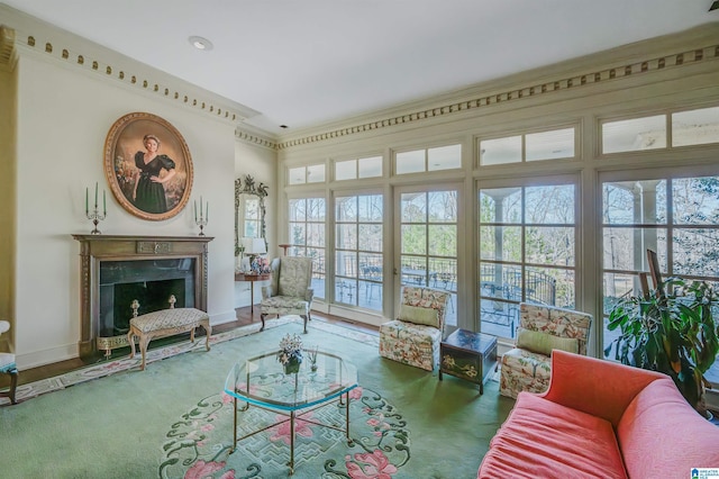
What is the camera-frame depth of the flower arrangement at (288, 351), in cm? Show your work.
Edges: (285, 334), (285, 365)
Physical size across the view ≈ 22.7 cm
Apparent size = 365 - 334 = 31 px
Focal length ≈ 320 px
Distance = focal length * physical size / apparent size = 320 * 22.7 / 31 = 234.3 cm
